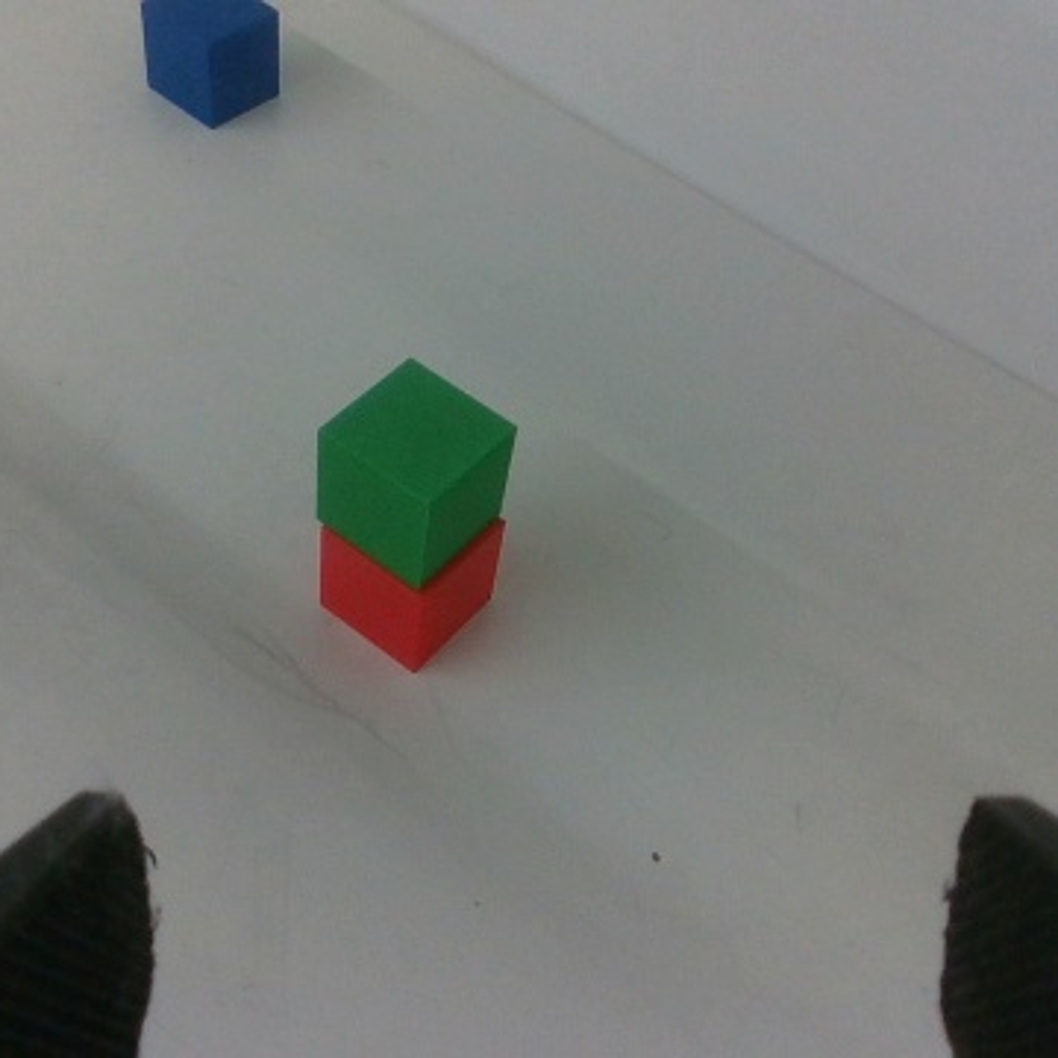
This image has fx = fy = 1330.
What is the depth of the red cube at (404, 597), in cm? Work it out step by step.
Actual size ≈ 6.9 cm
Opposite edges: (321, 601), (492, 593)
Size in the image = √((492 - 321)² + (601 - 593)²) = 171 px
Distance = focal length · actual size / size in the image = 1330 · 6.9 / 171 = 53.7 cm
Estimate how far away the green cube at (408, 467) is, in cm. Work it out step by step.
Actual size ≈ 6.9 cm
Opposite edges: (336, 416), (485, 521)
Size in the image = √((485 - 336)² + (521 - 416)²) = 182 px
Distance = focal length · actual size / size in the image = 1330 · 6.9 / 182 = 50.4 cm
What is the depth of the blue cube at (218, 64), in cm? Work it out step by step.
Actual size ≈ 7.1 cm
Opposite edges: (148, 64), (277, 64)
Size in the image = 277 - 148 = 129 px
Distance = focal length · actual size / size in the image = 1330 · 7.1 / 129 = 73.2 cm
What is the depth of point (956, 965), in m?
0.117
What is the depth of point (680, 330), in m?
0.680
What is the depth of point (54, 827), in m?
0.106
